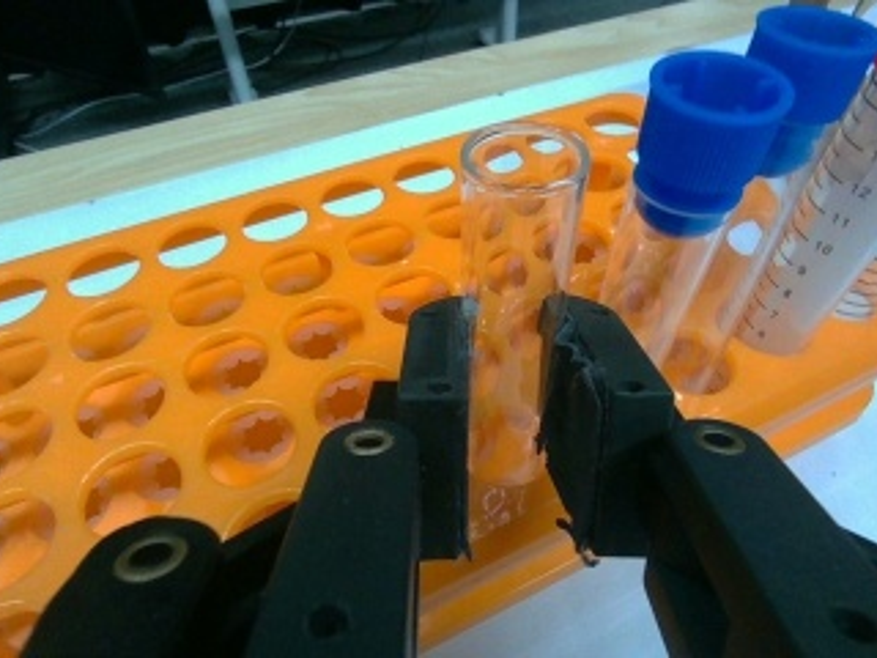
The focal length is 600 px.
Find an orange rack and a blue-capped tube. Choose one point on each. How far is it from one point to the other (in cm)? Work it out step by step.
Orange rack: pixel (119, 376), depth ≈ 13.0 cm
Blue-capped tube: pixel (719, 94), depth ≈ 6.6 cm
Difference across the image ≈ 10.9 cm
Depth difference = 13.0 − 6.6 = 6.4 cm
Straight-line distance = √(difference across the image² + depth difference²) = √(10.9² + 6.4²) = 12.6 cm
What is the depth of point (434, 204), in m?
0.167
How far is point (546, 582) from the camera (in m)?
0.126
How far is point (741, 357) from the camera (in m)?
0.127
